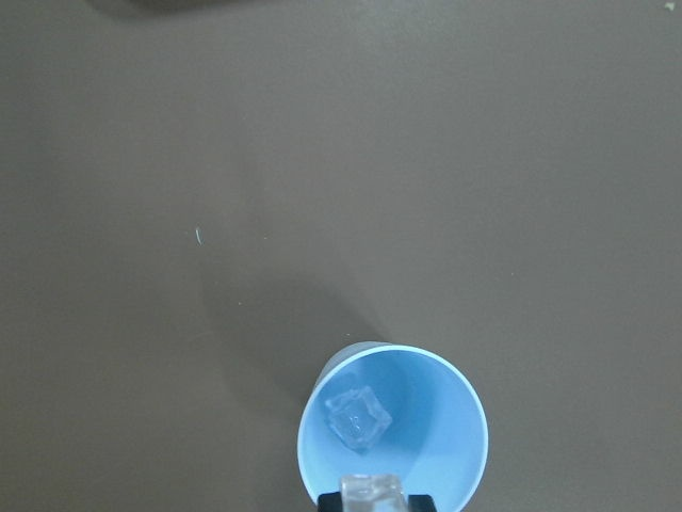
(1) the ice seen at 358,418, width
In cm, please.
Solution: 2.9
